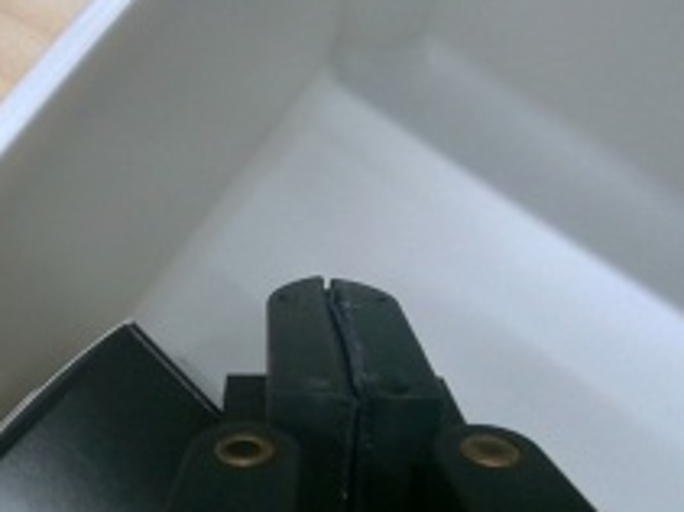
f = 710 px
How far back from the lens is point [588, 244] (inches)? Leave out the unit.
6.6

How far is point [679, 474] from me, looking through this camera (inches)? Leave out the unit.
6.3

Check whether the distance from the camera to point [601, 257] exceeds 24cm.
No

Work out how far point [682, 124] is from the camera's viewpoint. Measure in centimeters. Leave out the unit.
15.1

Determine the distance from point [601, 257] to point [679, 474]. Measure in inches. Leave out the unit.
2.0

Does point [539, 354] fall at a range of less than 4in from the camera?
No

